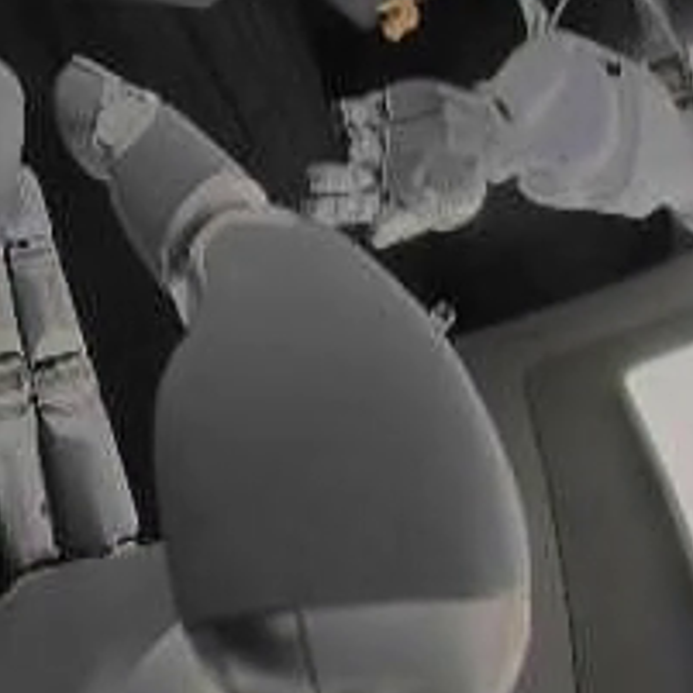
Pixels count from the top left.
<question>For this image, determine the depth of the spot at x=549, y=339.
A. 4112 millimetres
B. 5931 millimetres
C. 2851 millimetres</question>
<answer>C.</answer>
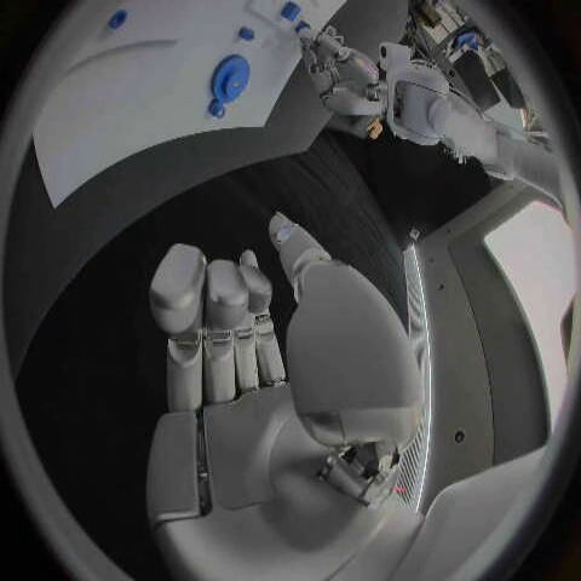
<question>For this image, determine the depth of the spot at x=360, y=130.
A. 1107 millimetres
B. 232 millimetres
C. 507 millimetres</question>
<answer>A.</answer>
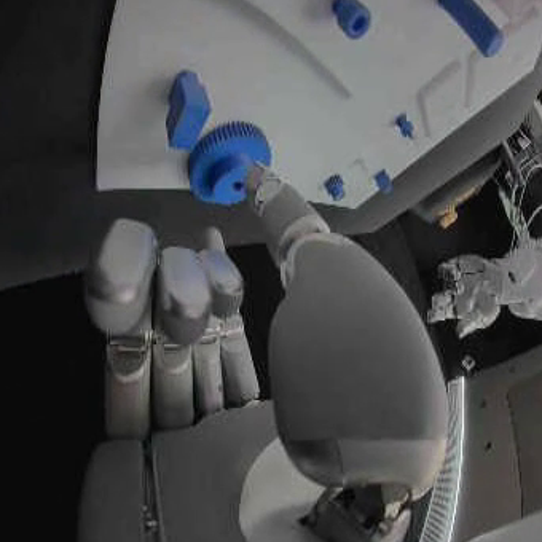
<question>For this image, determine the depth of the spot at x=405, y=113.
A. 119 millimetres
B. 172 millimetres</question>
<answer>B.</answer>
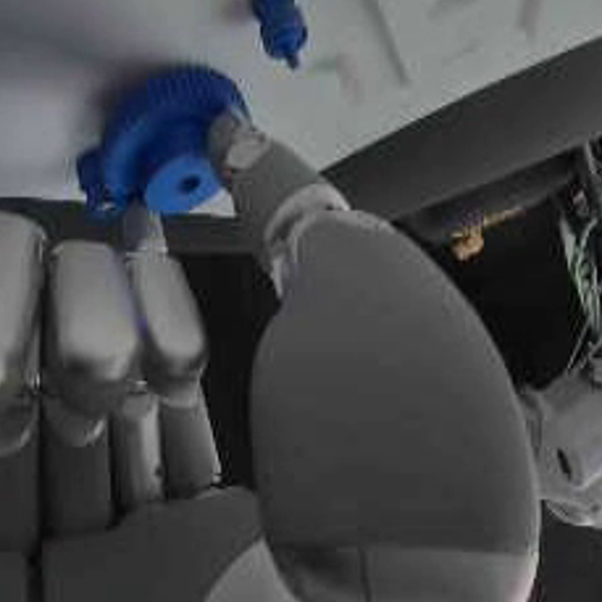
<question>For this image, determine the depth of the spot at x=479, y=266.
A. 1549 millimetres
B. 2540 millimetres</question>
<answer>B.</answer>
